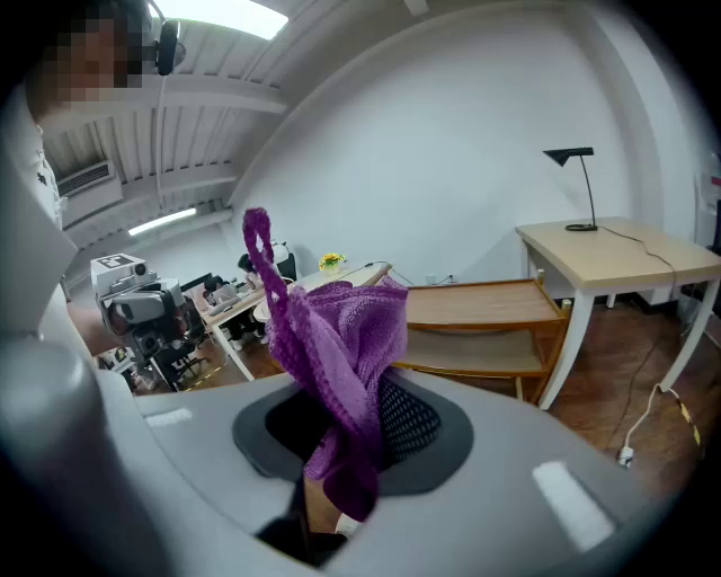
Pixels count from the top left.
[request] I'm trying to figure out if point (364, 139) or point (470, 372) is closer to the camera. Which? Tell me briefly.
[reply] point (470, 372)
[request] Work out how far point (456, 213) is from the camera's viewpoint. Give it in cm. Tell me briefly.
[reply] Close to 112.9 centimetres.
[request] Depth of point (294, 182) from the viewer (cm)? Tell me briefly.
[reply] The camera is 179.4 centimetres from point (294, 182).
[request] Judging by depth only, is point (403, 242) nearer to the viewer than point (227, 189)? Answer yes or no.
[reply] yes
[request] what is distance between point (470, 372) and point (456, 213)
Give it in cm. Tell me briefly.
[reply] ~110.9 centimetres
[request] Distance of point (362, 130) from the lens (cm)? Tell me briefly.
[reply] 116.2 centimetres from the camera.
